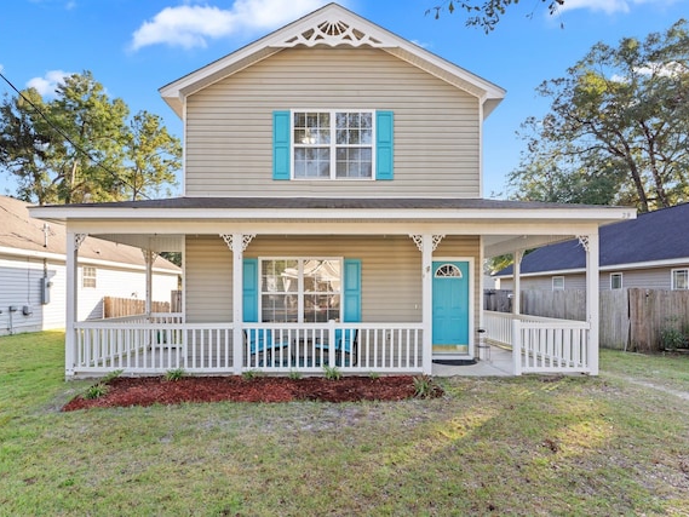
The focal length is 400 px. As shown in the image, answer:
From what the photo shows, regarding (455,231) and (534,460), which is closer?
(534,460)

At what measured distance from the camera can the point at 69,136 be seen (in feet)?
78.9

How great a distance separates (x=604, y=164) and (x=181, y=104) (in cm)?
2403

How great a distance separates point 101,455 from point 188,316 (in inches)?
172

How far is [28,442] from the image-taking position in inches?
171

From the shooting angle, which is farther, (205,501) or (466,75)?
(466,75)

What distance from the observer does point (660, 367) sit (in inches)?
338

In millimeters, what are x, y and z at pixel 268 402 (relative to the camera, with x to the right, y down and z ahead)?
(-1109, 2084, 5765)

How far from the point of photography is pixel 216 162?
8.47 m

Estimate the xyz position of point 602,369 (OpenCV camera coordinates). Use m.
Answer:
(5.16, 2.23, 8.14)

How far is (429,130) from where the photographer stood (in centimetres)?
868

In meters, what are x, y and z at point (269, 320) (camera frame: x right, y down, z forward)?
(-1.59, 1.30, 8.43)

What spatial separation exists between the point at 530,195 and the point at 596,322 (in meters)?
21.2

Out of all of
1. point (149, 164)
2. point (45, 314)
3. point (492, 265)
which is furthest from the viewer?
point (492, 265)

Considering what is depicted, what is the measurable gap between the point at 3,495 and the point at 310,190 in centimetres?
658

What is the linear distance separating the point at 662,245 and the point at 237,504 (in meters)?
14.5

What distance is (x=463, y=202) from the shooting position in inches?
314

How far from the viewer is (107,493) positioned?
3.36m

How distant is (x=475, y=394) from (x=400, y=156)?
496 cm

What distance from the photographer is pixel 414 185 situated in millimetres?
8600

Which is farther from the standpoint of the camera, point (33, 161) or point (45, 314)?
point (33, 161)

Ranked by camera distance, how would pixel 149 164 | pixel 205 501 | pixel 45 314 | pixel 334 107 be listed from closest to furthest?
pixel 205 501 → pixel 334 107 → pixel 45 314 → pixel 149 164

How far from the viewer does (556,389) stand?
21.4 ft
